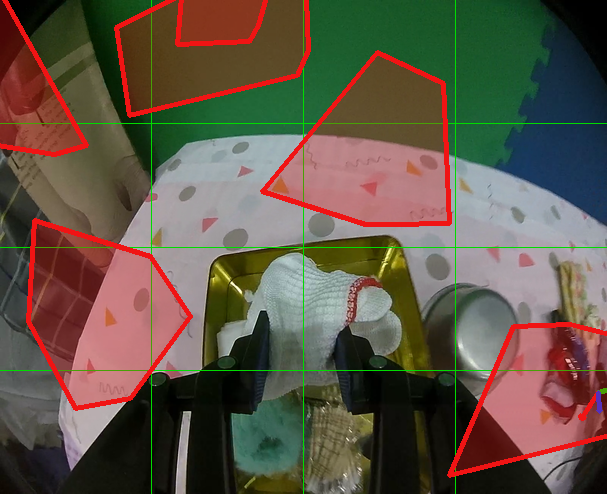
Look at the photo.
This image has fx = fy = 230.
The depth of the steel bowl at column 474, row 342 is 14.9 cm.
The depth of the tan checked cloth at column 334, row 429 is 13.8 cm.
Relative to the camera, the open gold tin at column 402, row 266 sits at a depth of 18.7 cm.
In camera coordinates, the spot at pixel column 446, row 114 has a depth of 25.9 cm.
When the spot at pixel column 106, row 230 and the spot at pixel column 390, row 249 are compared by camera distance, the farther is the spot at pixel column 106, row 230.
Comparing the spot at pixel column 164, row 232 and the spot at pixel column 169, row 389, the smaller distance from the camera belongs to the spot at pixel column 169, row 389.
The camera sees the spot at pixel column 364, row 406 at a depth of 6.6 cm.
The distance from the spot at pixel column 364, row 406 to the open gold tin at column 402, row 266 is 14.4 cm.
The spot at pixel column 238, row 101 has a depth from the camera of 33.0 cm.
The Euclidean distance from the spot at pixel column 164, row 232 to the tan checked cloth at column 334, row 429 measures 32.0 cm.
